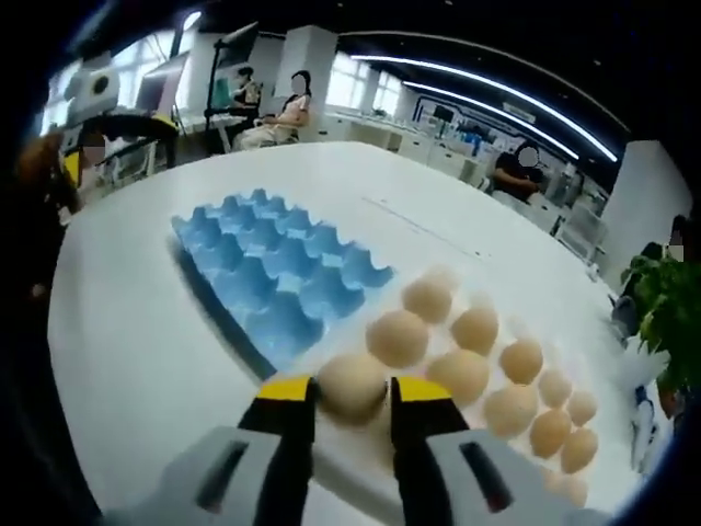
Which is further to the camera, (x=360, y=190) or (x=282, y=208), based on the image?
(x=360, y=190)

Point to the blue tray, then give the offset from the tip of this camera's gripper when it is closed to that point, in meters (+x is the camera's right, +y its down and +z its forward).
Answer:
(274,270), offset (-0.080, -0.056, 0.063)

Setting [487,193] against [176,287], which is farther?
[487,193]

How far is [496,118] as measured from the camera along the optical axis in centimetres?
426.5

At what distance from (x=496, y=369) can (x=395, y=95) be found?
7.065 m

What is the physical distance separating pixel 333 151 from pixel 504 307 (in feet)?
2.289

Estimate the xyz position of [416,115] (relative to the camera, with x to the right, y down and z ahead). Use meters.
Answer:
(1.834, -4.487, 5.379)

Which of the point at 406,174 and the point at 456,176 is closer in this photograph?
the point at 406,174

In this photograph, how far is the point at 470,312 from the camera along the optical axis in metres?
0.167

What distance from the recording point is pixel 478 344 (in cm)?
15.3

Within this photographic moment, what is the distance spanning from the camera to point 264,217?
0.229 metres

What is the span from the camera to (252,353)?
155mm

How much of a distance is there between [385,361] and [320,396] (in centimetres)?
4.9

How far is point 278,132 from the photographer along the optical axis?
183.0cm

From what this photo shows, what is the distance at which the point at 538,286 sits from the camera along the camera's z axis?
0.322m

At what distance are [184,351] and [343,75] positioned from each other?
612.1 centimetres

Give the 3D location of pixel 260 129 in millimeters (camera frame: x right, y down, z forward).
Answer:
(-902, -1361, 1789)

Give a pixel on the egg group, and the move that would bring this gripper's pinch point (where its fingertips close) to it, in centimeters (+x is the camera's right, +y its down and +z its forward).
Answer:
(510,409), offset (9.4, 3.7, -2.3)

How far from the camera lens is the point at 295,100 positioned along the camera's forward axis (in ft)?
5.762
